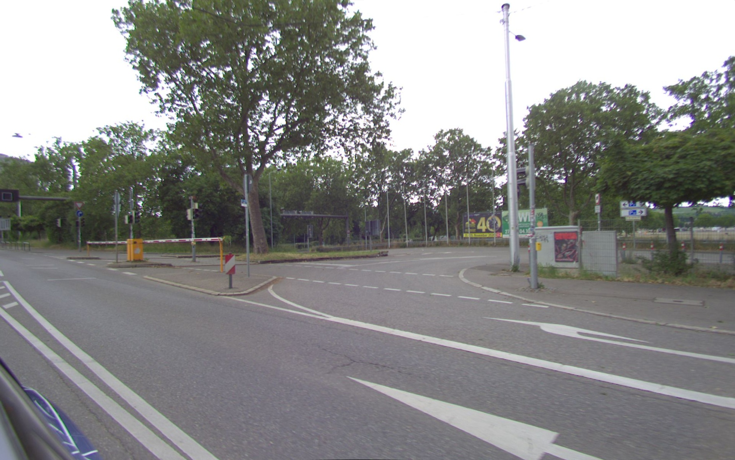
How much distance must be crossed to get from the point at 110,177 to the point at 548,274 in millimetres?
39436

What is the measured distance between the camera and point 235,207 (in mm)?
36601

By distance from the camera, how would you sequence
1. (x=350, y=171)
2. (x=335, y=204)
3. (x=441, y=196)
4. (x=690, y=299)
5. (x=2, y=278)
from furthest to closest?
(x=335, y=204), (x=350, y=171), (x=441, y=196), (x=2, y=278), (x=690, y=299)

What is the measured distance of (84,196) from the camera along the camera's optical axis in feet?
122

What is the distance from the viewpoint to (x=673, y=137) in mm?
9047

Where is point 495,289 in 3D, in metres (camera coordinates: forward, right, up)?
(9.38, 3.29, -1.45)

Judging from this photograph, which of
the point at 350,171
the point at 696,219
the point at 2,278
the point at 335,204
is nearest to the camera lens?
the point at 696,219

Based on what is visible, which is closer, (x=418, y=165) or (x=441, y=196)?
(x=418, y=165)

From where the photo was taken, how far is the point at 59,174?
5225 centimetres

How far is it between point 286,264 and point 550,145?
29281 millimetres

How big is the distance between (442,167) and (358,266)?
31079 millimetres

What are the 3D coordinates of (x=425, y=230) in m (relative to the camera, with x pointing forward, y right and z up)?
(50.18, 8.30, -0.21)

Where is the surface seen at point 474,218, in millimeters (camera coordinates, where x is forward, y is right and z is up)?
(44110, 13054, 1108)

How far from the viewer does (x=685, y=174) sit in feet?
27.6

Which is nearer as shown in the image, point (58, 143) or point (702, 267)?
point (702, 267)

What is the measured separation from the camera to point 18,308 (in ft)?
26.2

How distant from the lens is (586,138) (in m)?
30.4

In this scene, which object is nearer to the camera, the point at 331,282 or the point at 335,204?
the point at 331,282

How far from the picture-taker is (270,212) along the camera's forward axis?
130ft

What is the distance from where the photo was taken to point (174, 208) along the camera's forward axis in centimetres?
4117

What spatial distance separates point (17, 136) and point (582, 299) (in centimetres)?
2986

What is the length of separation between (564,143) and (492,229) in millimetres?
13798

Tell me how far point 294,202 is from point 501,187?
3064 cm
